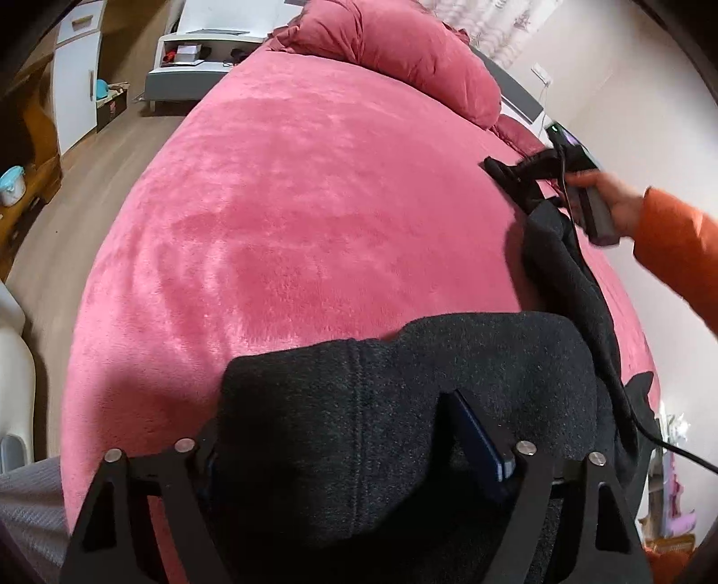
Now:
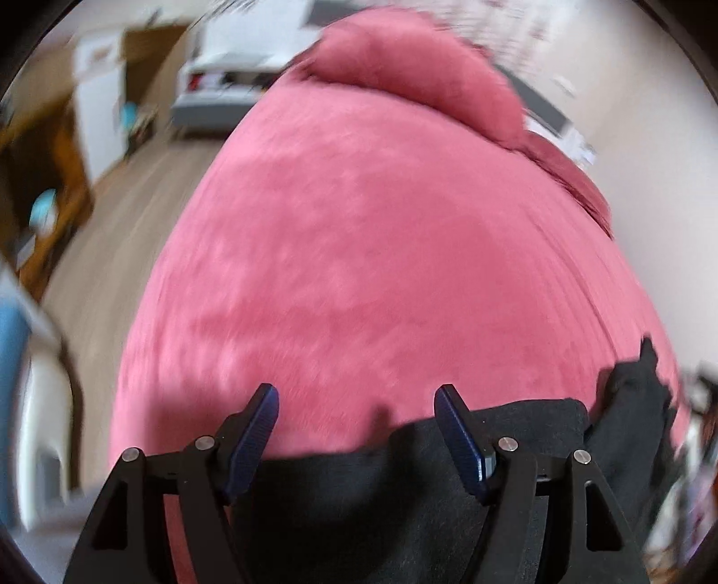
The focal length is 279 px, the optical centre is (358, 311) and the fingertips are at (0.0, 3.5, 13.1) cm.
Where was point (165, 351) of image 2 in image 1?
[143, 254]
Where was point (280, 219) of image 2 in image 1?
[271, 142]
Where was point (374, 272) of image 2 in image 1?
[369, 189]
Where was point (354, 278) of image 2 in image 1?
[350, 191]
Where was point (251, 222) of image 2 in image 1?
[241, 143]
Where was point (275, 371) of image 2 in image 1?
[270, 266]
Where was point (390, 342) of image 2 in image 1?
[390, 249]
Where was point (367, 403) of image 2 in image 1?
[373, 302]
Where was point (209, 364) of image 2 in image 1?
[194, 261]
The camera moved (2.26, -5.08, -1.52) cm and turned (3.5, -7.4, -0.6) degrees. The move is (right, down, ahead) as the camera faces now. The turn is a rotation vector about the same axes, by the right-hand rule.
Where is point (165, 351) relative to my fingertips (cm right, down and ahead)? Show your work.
In image 1: (143, 254)
Lens distortion: too large to triangulate
Estimated depth ~ 14.7 cm
Right of the camera ~ -12.4 cm
Down from the camera ~ 2.5 cm
Offset = (right, down, depth) - fingertips = (-12.4, 2.5, 14.7) - (0.0, 3.5, 13.1) = (-12.4, -1.0, 1.6) cm
Would closing now pinch that exact spot? no
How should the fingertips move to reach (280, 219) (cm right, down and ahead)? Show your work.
In image 1: (271, 142)
Lens distortion: too large to triangulate
Estimated depth ~ 22.9 cm
Right of the camera ~ -6.9 cm
Down from the camera ~ -8.1 cm
Offset = (right, down, depth) - fingertips = (-6.9, -8.1, 22.9) - (0.0, 3.5, 13.1) = (-6.9, -11.6, 9.8) cm
Would closing now pinch that exact spot? no
